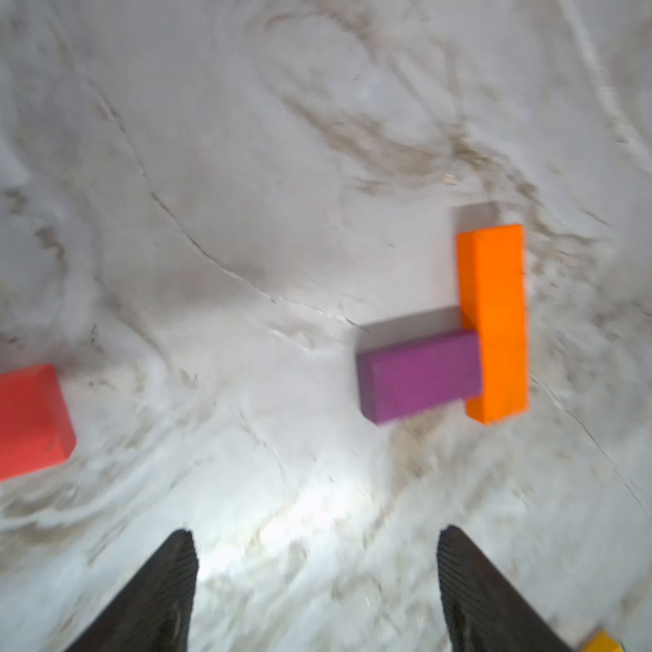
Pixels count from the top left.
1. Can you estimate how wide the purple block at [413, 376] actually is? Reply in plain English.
Just about 1.1 inches.
